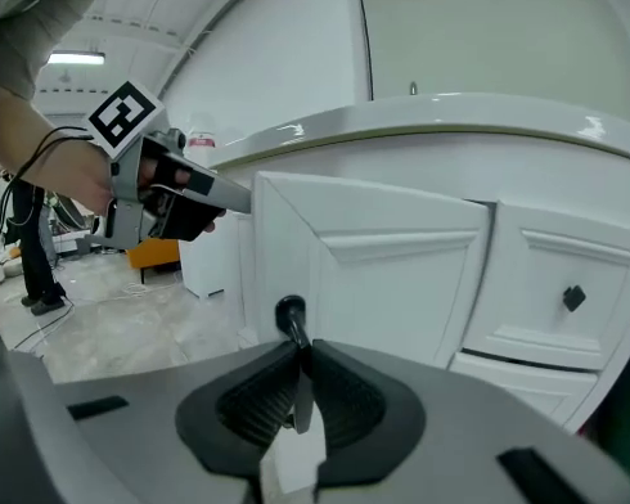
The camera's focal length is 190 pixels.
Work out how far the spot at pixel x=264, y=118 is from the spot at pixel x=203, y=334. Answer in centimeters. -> about 131.6 centimeters
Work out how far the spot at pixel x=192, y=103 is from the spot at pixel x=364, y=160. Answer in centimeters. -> about 240.8 centimeters
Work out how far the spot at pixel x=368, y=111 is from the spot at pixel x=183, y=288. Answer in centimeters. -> about 170.3 centimeters
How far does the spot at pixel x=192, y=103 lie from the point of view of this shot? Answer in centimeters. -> about 157.4 centimeters
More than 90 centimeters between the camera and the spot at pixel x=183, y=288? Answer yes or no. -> yes
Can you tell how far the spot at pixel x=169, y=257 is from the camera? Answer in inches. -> about 59.6 inches
